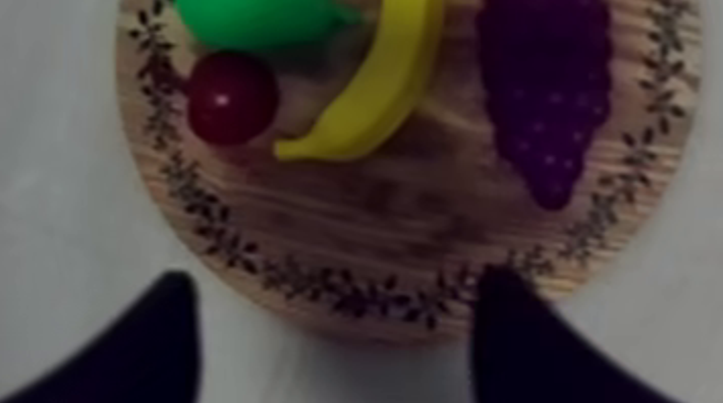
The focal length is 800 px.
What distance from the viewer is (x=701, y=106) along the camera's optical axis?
1.239ft

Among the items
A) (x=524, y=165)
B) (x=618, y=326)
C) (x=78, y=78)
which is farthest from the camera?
(x=78, y=78)

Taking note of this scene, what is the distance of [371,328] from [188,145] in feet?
0.438

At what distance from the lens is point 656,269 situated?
0.383 m

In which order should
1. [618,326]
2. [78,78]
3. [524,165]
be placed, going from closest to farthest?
[524,165], [618,326], [78,78]

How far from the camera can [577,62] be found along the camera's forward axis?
340 millimetres

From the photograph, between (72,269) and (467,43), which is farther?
(72,269)

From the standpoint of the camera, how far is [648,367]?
1.264 ft

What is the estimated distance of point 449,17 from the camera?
0.392m

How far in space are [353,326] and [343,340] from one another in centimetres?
1.8

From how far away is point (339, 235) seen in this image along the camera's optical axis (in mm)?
400

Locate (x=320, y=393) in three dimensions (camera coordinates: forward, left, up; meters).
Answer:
(0.410, 0.021, -0.102)

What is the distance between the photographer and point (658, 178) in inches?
14.62

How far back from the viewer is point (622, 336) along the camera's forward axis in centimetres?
38.7

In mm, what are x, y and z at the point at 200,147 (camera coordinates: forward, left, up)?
(407, 84, 28)

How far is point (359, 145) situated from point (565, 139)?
0.097m

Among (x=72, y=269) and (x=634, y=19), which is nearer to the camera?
(x=634, y=19)

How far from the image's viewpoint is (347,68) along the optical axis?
402 millimetres

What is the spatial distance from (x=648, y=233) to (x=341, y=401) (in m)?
0.181

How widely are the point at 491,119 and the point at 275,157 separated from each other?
11.2cm

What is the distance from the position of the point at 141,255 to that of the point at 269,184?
8.5 centimetres

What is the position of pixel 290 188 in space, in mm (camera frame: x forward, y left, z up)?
(404, 36, 7)

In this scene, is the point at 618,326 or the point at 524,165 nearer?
the point at 524,165
